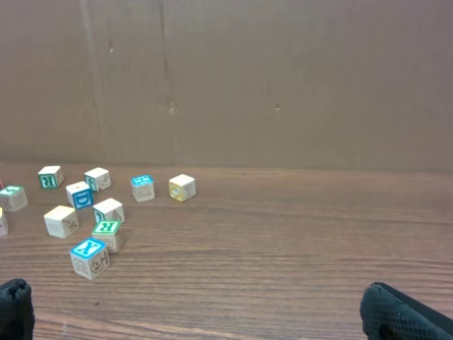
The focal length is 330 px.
**Question:** If the arm must grab whichever item is horizontally nearer the left edge of the image, which does it take, the picture-face cube at (61, 220) or the cream picture cube at (181, 183)?
**Answer:** The picture-face cube

**Question:** Would choosing the cream picture cube at (181, 183) be an error if the request was for whichever of the cream picture cube at (181, 183) and the picture-face cube at (61, 220) is further left in the image?
**Answer:** Yes

